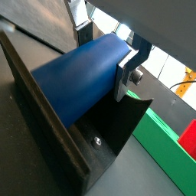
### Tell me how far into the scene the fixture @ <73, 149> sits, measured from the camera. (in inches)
The depth is 2.4 inches.

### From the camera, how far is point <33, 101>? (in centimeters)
Estimated at 8.3 centimeters.

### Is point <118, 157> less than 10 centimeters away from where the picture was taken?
Nope.

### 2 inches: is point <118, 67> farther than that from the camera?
Yep.

